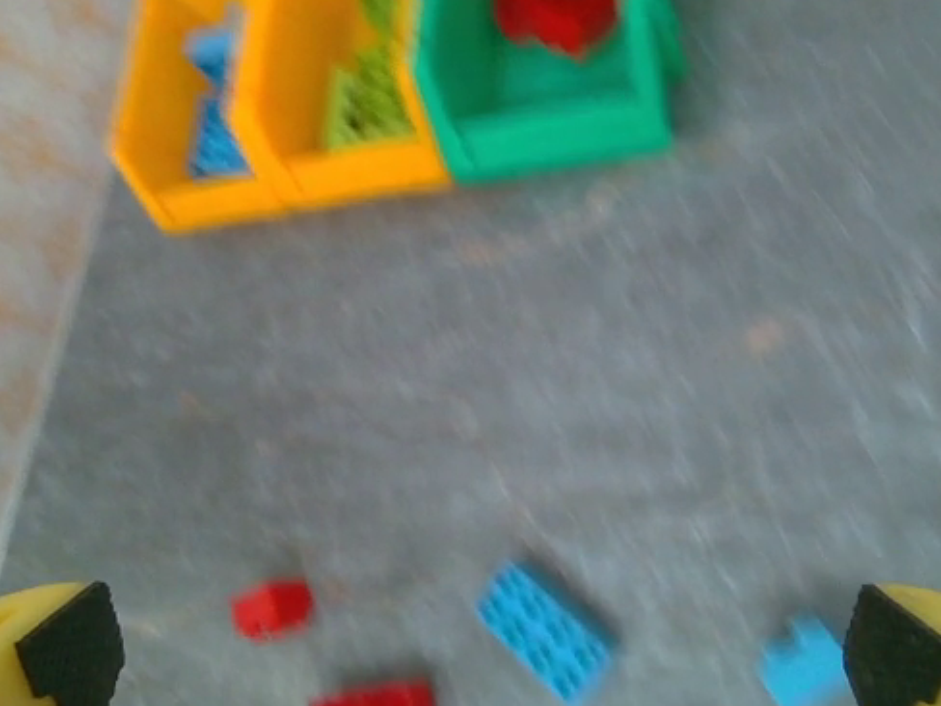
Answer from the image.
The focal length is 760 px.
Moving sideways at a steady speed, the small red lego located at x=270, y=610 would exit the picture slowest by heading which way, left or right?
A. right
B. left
A
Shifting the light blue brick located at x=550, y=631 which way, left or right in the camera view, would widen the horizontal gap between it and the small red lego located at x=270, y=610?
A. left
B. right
B
